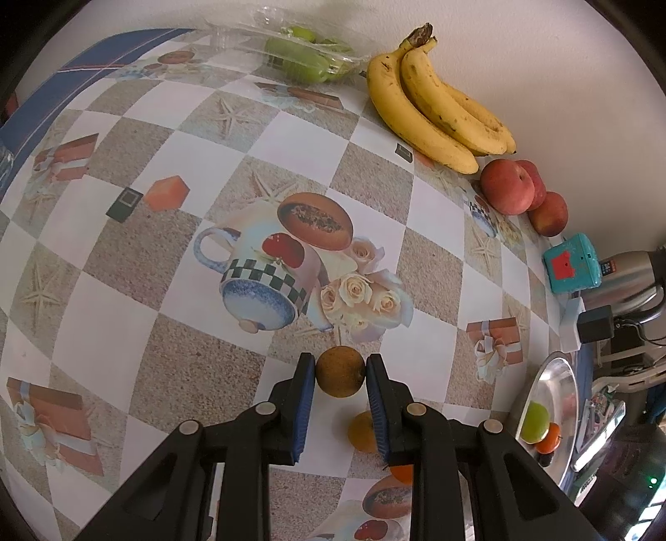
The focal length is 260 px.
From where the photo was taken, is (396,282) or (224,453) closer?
(224,453)

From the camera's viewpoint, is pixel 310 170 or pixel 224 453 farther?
pixel 310 170

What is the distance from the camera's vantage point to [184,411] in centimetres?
10.7

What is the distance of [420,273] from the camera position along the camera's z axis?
0.186 m

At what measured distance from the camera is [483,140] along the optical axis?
0.682 feet

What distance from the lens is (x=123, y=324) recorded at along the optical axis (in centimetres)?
10.4

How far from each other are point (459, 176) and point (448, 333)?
19.1cm

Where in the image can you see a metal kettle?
(629, 283)

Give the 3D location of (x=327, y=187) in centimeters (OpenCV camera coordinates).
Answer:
(-0.7, -7.6, 17.4)

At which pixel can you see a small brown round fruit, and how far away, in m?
(340, 371), 0.113 m

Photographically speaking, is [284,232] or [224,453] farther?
[284,232]

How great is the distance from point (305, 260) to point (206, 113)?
6.07 inches

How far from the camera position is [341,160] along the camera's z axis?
0.186 metres

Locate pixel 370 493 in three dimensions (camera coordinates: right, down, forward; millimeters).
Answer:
(22, 132, 129)

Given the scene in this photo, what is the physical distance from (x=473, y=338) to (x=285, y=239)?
0.169 metres

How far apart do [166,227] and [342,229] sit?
116 mm

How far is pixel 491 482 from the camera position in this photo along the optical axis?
0.142 feet

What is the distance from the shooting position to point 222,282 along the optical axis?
0.133 m

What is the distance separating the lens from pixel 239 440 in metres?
0.060
